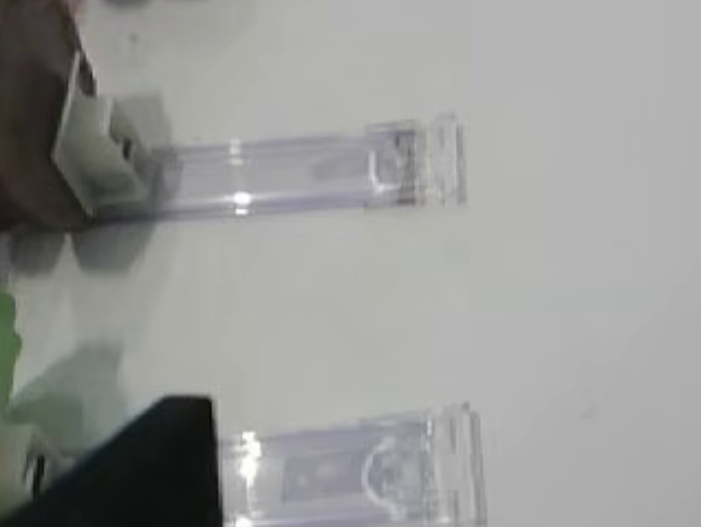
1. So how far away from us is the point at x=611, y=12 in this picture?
44.0 centimetres
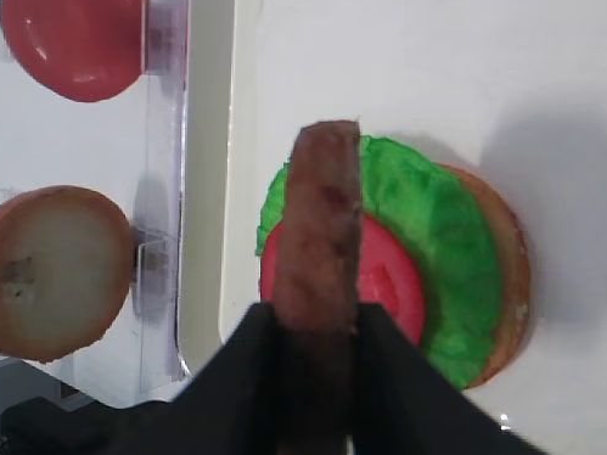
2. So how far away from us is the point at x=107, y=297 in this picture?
34.3 centimetres
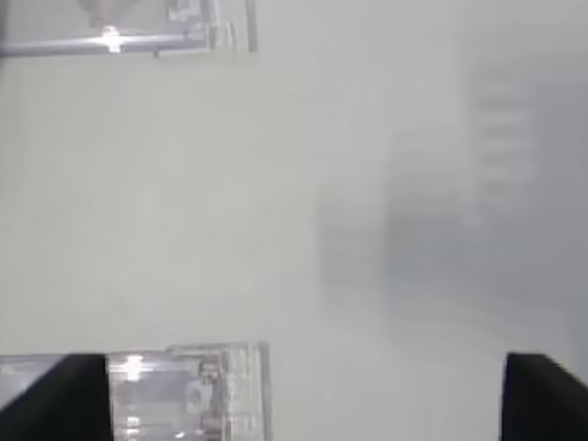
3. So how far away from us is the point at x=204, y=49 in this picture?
31.2 centimetres
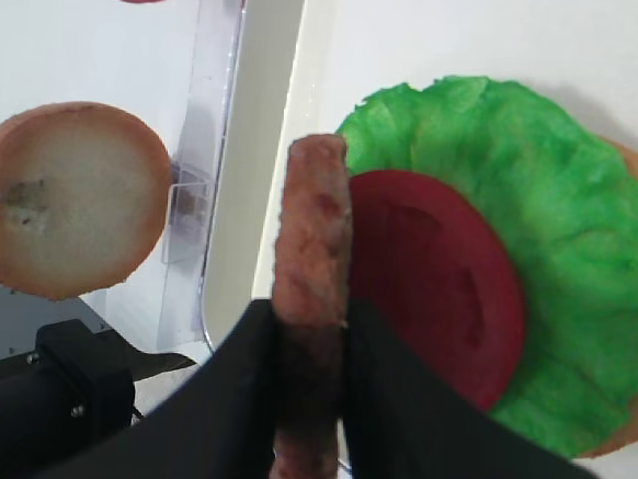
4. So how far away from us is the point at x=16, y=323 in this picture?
82.6 centimetres
